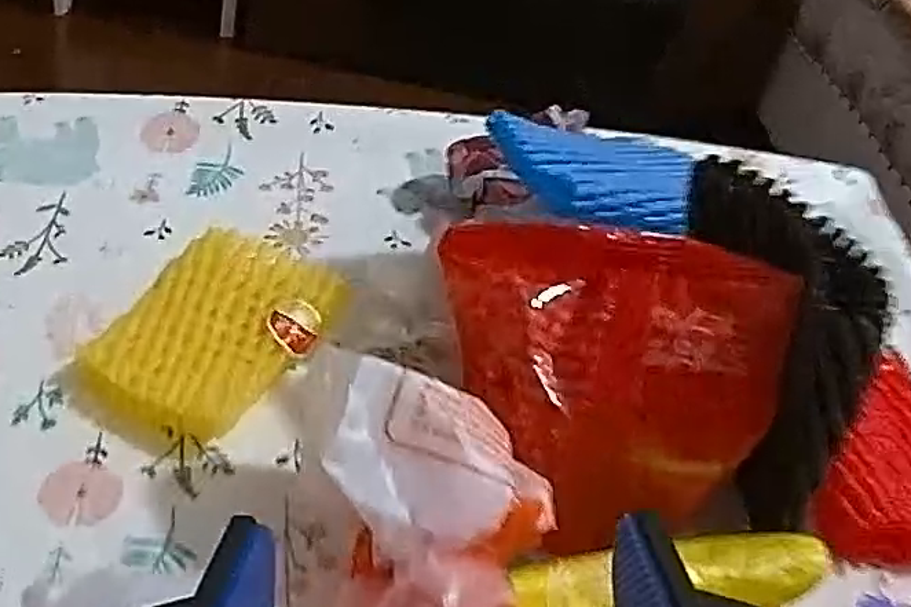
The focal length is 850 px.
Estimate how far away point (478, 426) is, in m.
0.193
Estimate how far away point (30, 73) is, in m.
1.304
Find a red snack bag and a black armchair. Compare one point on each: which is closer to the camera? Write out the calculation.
Red snack bag: pixel (626, 359), depth ≈ 20.4 cm
Black armchair: pixel (474, 6), depth ≈ 132.7 cm
Depths: 20.4 < 132.7
Answer: red snack bag
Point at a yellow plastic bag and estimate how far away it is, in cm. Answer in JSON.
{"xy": [564, 602], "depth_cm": 18.7}
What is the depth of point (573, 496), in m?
0.213
